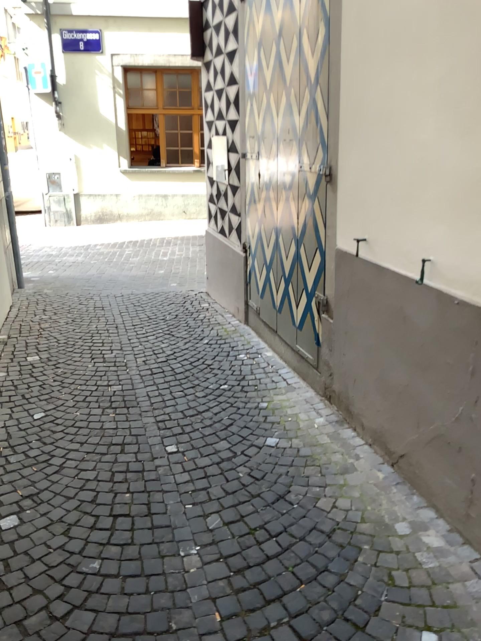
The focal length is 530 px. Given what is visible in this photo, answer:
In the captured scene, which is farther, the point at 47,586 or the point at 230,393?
the point at 230,393

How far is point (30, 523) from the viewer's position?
7.41ft

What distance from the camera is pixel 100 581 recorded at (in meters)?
1.99

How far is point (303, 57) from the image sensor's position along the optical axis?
10.0 feet

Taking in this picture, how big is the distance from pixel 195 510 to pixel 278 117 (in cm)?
254

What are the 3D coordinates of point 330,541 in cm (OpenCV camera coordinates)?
(38, 94, 219)

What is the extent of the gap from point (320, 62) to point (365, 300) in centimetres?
129

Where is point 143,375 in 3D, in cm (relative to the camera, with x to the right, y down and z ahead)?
(-70, 45, 388)

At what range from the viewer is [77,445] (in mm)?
2893

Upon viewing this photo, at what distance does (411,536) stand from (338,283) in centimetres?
138

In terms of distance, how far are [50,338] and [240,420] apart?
2.18 m

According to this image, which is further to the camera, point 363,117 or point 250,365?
point 250,365

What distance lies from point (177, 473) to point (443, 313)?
1.50 meters

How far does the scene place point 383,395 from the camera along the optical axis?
2.65m

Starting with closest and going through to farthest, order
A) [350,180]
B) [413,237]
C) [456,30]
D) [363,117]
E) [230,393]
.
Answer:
[456,30]
[413,237]
[363,117]
[350,180]
[230,393]

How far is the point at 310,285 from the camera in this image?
3359mm

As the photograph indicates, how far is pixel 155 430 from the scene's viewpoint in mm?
3113

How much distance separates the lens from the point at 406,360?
2.42m

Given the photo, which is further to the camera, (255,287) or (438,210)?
(255,287)

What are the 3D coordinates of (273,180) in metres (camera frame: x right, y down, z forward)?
(0.24, -0.95, 3.78)

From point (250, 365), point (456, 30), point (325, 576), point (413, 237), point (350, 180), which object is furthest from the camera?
point (250, 365)

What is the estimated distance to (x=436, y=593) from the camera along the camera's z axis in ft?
6.28

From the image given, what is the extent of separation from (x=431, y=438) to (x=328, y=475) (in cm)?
58
